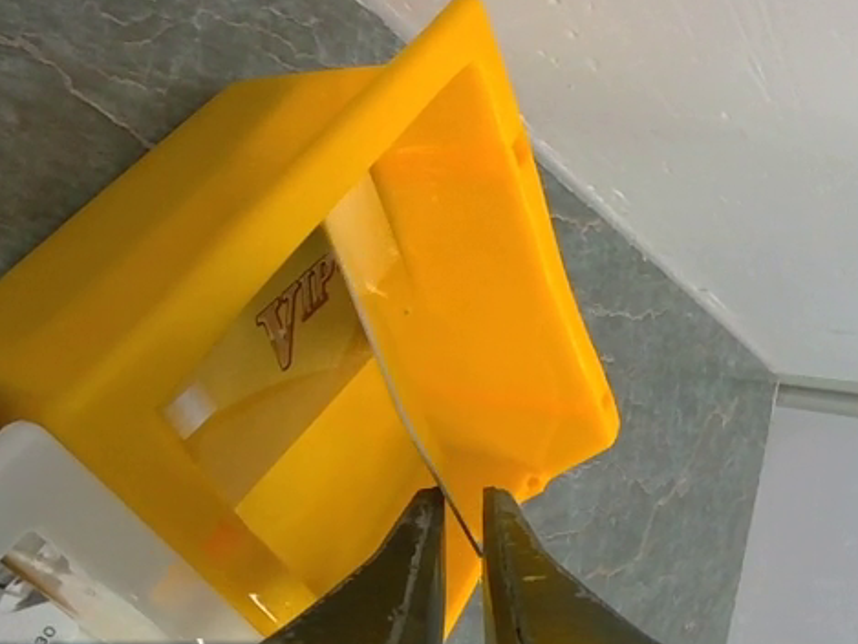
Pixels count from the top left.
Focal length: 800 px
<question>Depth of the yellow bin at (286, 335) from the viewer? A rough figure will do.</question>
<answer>0.19 m.</answer>
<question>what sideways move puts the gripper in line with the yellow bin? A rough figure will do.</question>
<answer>Should be 0.04 m to the left.</answer>
